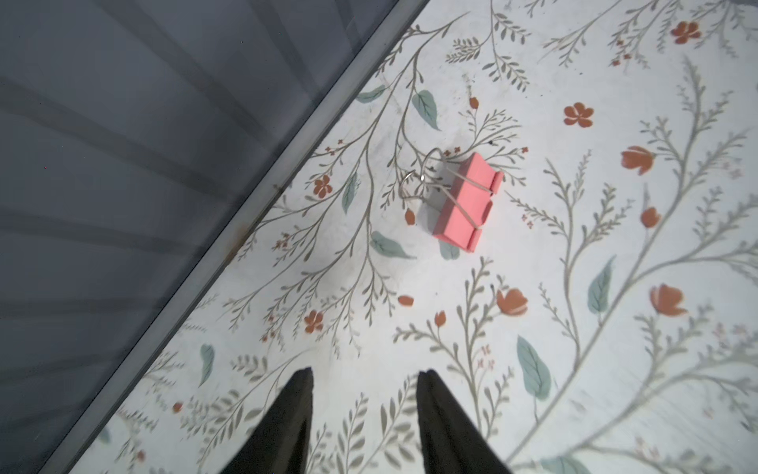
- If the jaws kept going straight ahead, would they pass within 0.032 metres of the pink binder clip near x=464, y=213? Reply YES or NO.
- NO.
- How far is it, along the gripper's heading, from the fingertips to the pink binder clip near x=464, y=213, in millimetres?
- 81 millimetres.
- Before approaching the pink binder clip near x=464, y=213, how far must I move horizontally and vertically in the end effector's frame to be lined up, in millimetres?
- Right 55 millimetres, up 28 millimetres.
